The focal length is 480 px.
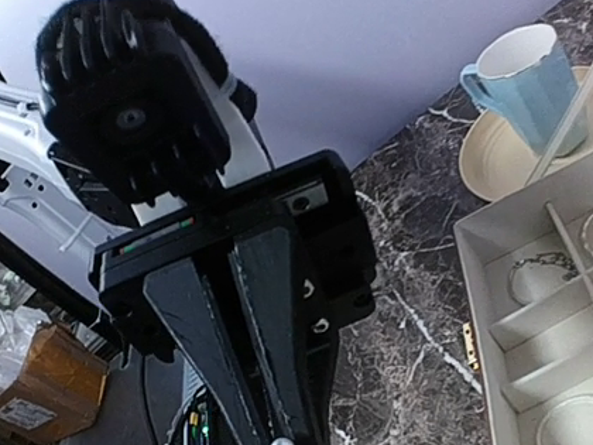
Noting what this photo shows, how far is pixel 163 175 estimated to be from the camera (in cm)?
12.4

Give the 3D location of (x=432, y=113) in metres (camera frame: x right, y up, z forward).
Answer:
(0.189, 0.152, 0.645)

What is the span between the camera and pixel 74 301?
2.530ft

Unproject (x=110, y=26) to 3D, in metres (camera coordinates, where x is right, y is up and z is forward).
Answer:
(-0.040, 0.043, 0.094)

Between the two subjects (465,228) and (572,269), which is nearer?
(572,269)

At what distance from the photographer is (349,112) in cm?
70.6

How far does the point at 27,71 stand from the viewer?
59.1 centimetres

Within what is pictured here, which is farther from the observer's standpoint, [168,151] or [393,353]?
[393,353]

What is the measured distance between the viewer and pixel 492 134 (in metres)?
0.503

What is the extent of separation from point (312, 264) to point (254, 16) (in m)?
0.547

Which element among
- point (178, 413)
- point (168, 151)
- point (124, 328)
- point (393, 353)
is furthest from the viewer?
point (178, 413)

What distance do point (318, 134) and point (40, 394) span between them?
60.4 centimetres

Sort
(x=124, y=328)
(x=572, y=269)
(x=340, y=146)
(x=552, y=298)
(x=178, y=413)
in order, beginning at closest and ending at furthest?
(x=124, y=328)
(x=552, y=298)
(x=572, y=269)
(x=178, y=413)
(x=340, y=146)

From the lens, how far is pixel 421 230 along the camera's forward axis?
0.501m

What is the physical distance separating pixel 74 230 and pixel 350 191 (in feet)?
1.234

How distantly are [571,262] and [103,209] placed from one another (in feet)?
1.119

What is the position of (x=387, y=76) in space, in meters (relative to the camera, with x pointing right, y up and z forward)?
(0.134, 0.216, 0.687)

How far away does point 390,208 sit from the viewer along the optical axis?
568 millimetres

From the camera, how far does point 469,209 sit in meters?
0.471

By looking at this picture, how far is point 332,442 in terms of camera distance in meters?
0.392

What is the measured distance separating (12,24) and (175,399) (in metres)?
0.564

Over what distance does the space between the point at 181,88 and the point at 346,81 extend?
2.012 feet
